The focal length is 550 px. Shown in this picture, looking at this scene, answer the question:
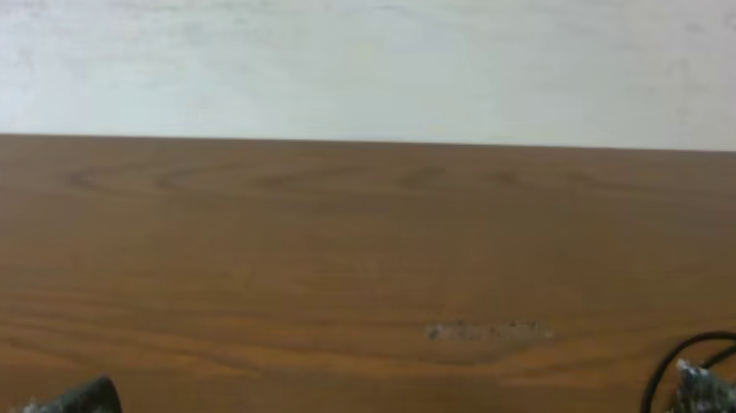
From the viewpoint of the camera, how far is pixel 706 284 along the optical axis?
15.47 inches

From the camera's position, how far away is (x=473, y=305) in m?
0.376

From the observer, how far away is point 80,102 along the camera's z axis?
1.979 ft

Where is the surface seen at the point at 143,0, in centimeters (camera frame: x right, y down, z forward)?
(-21.6, -19.8, 54.8)

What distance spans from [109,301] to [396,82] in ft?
1.110

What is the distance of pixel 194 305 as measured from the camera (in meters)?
0.378

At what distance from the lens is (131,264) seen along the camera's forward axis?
421mm

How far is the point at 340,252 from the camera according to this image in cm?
43.3

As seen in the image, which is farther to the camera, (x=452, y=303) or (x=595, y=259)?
(x=595, y=259)

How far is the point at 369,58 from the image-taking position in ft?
1.830

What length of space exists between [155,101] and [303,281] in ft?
1.020

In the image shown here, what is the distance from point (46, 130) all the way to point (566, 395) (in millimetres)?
596

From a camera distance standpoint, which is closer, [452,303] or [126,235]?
[452,303]

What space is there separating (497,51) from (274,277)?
0.318 metres

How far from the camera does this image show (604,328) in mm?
354

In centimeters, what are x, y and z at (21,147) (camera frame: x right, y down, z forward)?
(-37.4, -6.4, 60.9)

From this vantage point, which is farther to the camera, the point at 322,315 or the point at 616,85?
the point at 616,85
